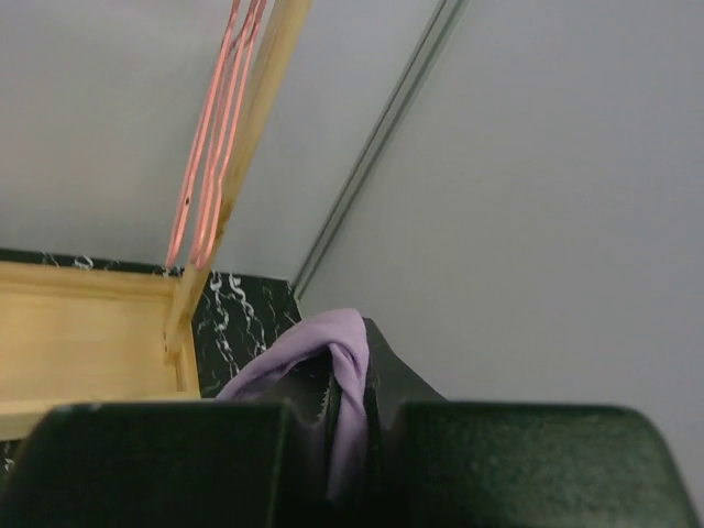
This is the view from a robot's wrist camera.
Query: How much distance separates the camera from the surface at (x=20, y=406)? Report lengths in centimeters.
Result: 46.2
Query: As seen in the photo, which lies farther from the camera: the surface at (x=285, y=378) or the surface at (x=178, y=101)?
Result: surface at (x=178, y=101)
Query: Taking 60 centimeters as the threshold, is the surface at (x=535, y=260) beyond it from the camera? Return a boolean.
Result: False
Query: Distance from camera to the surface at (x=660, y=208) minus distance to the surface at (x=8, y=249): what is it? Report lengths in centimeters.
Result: -27.4
